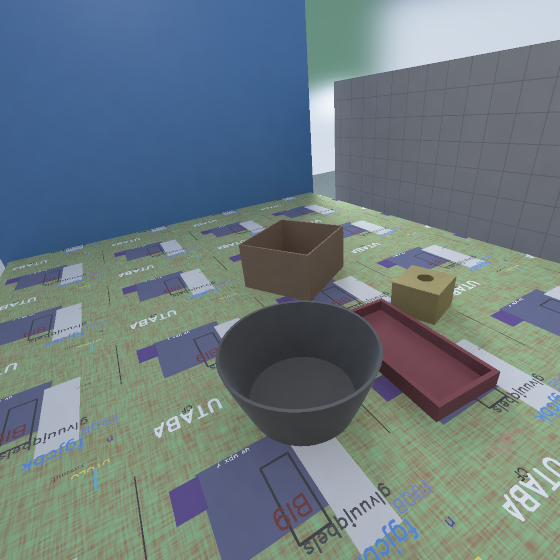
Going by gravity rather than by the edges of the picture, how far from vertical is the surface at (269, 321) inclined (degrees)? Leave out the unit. 16
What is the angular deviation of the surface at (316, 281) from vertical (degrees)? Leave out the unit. 0
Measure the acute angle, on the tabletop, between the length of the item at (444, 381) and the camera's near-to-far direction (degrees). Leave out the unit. 24
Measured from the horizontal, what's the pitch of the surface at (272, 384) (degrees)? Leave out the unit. 0
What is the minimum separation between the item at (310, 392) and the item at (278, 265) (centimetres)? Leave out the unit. 11.1
